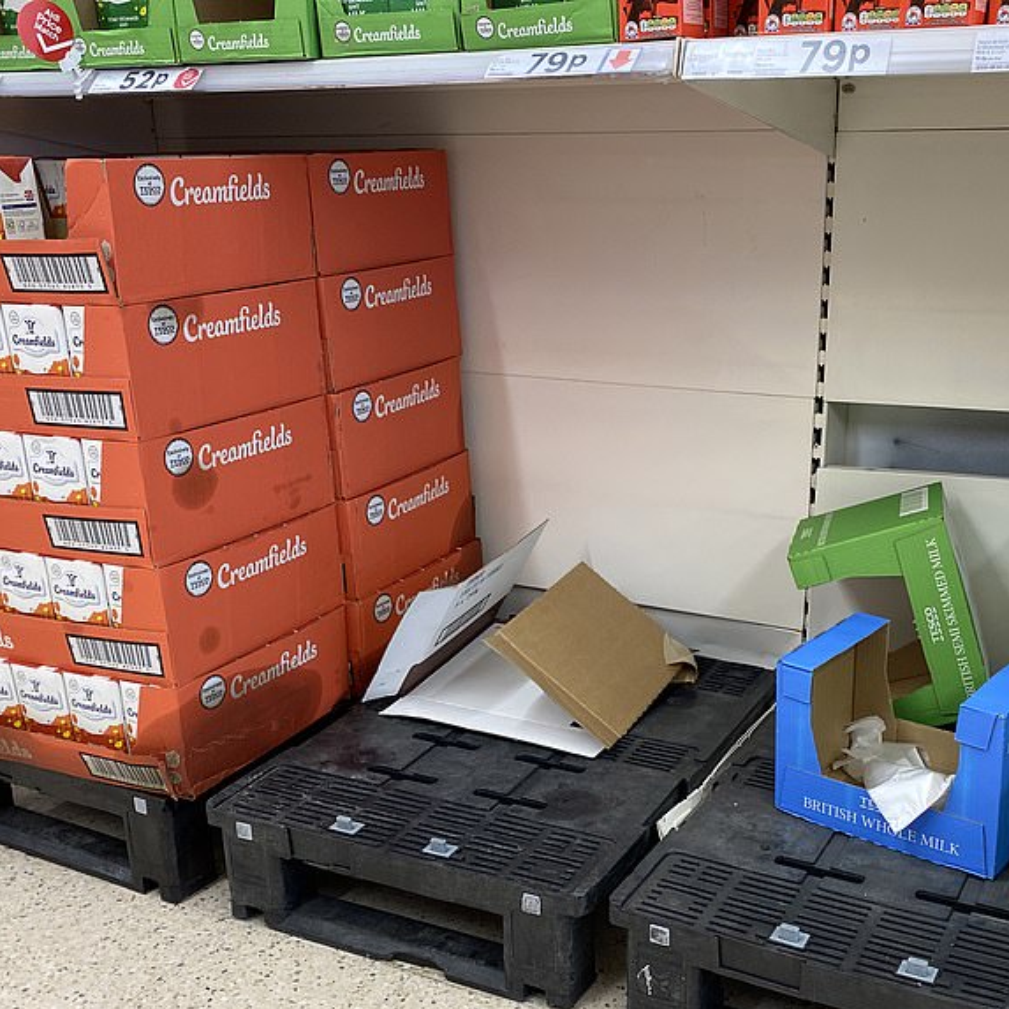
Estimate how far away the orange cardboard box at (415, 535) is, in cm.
241.4
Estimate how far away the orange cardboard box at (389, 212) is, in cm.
224.2
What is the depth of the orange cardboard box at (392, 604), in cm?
236.7
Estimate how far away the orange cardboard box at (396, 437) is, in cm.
234.4
